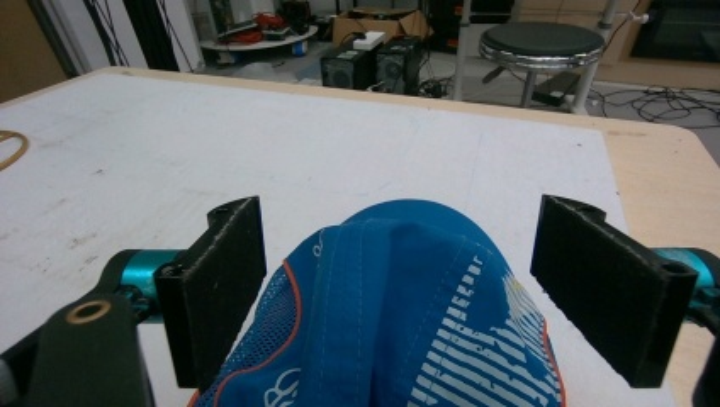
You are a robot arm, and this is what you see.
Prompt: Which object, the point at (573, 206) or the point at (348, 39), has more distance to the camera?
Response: point at (348, 39)

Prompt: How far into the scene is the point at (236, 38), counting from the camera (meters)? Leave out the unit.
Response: 2.962

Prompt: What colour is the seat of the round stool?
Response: Black or dark grey

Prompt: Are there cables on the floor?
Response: Yes, dark cables are lying on the floor in the background.

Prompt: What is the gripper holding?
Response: The gripper isn't clearly holding anything; its jaws are open on either side of a blue cap.

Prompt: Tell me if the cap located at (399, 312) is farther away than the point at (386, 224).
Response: nope

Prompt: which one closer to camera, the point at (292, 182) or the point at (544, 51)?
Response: point at (292, 182)

